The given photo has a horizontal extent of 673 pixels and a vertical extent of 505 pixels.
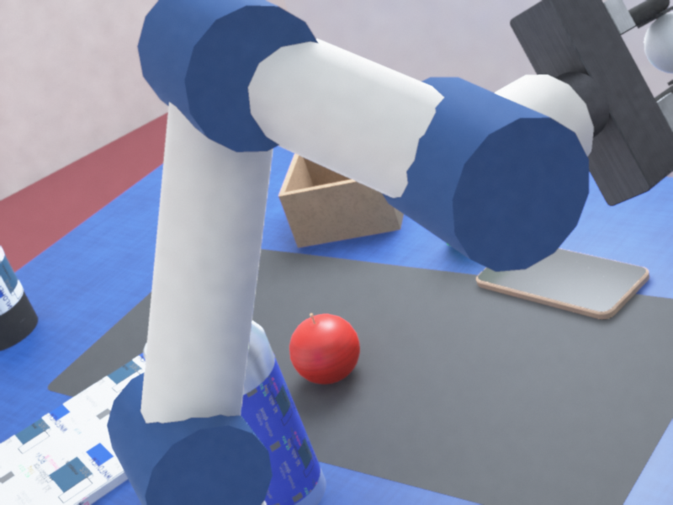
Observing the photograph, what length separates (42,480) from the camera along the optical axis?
102.0cm

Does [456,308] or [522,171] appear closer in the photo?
[522,171]

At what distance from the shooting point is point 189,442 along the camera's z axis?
0.654 meters

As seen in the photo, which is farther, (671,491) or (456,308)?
(456,308)

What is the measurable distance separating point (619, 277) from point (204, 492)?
0.489 metres

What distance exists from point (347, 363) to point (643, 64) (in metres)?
0.590

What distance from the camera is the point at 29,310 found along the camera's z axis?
1275mm

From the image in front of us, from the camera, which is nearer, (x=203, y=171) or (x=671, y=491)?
(x=203, y=171)

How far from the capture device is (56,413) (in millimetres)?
1103

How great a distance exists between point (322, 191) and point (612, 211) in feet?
0.965

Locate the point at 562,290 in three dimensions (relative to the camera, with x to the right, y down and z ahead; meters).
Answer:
(0.199, 0.034, 1.025)

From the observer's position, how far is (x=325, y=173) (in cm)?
131.1

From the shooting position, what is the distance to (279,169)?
1431 millimetres

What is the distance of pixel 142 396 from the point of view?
68.7 cm

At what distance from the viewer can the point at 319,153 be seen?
59.2 cm

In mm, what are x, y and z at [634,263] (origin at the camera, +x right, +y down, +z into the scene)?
(268, 10, 1042)

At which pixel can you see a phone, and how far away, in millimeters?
(571, 283), 1031 millimeters

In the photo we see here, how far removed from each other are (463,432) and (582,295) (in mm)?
179
